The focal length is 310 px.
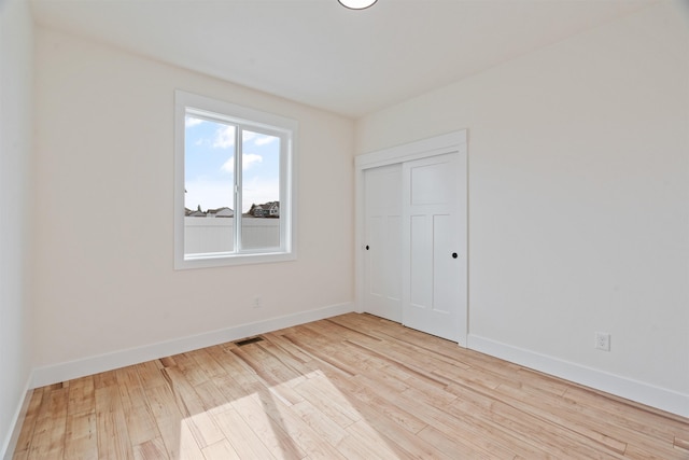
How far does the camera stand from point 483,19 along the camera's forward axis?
2232mm

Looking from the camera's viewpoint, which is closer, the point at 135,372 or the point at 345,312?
the point at 135,372

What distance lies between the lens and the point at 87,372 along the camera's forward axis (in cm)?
246

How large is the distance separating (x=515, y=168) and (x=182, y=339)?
11.2ft

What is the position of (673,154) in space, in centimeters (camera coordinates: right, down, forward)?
(213, -49, 203)

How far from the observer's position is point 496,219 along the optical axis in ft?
9.48

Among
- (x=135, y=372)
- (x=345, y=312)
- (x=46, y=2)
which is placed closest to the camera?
(x=46, y=2)

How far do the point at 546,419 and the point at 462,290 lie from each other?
130 centimetres

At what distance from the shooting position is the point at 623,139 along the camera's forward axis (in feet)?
7.27

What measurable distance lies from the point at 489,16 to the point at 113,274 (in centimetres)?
349

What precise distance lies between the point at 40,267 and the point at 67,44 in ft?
5.59

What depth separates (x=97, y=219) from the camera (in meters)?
2.53

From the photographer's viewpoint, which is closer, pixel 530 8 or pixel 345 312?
pixel 530 8

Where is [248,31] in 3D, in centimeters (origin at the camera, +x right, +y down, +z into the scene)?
(-73, -150, 238)

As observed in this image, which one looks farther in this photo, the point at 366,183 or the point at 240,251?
the point at 366,183

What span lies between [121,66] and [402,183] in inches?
116

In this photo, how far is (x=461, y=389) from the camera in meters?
2.30

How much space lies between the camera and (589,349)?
237 centimetres

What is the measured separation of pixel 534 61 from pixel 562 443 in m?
2.77

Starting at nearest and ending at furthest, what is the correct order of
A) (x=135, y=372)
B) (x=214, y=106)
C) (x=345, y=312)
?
1. (x=135, y=372)
2. (x=214, y=106)
3. (x=345, y=312)

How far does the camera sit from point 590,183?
7.75 feet

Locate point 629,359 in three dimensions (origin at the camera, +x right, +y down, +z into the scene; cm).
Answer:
(199, 90, 219)

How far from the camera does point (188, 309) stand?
2982mm
